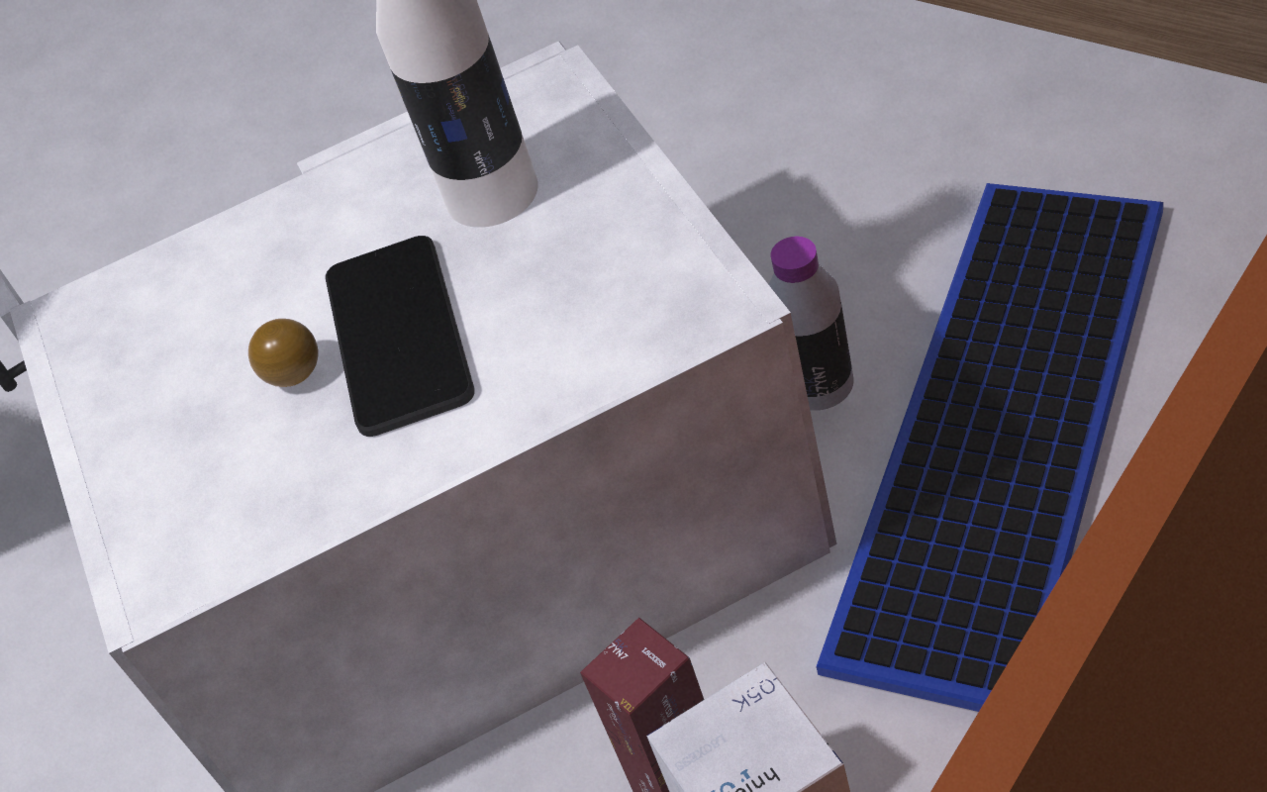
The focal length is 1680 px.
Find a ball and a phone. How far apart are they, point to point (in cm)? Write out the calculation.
Ball: pixel (283, 352), depth ≈ 95.3 cm
Phone: pixel (398, 337), depth ≈ 97.8 cm
Gap across the image ≈ 6.2 cm
Depth gap = 97.8 − 95.3 = 2.5 cm
Straight-line distance = √(gap across the image² + depth gap²) = √(6.2² + 2.5²) = 6.7 cm
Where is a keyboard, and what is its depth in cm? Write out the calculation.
Pixel: (995, 445)
Edges: (907, 408), (1093, 474)
Apparent span = √((1093 − 907)² + (474 − 408)²) = 197 px
Actual span ≈ 13.3 cm
Distance from the camera = focal length × actual span / apparent span = 1680 × 13.3 / 197 = 113.4 cm
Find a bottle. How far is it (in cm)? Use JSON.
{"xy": [814, 321], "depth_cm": 111.3}
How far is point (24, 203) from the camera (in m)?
1.53
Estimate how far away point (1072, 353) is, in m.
1.15
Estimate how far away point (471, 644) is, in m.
1.00
